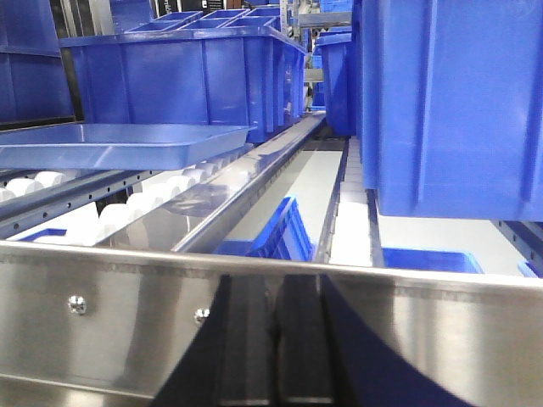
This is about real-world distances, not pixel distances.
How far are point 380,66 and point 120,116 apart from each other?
0.547 meters

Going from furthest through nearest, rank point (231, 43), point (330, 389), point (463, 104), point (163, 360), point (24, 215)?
point (231, 43) > point (24, 215) > point (463, 104) > point (163, 360) > point (330, 389)

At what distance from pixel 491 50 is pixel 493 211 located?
103 millimetres

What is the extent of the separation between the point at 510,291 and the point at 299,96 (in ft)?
2.753

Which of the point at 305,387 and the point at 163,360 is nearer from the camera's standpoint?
the point at 305,387

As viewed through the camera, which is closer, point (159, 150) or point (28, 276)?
point (28, 276)

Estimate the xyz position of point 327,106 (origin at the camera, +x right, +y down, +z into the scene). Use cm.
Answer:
(11.2, -16.3, 82.6)

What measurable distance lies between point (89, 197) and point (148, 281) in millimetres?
338

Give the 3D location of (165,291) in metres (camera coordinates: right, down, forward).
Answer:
(-0.052, 0.050, 0.204)

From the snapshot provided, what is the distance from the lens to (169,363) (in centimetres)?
20.7

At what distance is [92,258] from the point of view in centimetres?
20.4

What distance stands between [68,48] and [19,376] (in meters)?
0.685

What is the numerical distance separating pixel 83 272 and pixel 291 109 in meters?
0.682

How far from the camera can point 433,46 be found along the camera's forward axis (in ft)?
0.834

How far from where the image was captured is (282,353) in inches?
3.21

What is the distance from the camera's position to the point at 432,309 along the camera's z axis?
18.6 cm

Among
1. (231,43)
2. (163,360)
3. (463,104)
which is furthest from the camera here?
(231,43)

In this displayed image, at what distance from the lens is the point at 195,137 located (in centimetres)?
63.7

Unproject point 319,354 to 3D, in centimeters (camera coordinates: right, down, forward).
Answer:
(0.9, 3.2, 8.1)

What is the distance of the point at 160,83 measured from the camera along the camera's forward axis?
67.6 centimetres

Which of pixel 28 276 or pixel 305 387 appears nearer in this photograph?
pixel 305 387

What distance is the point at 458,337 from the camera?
0.608 feet

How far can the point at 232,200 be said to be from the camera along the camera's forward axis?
356mm
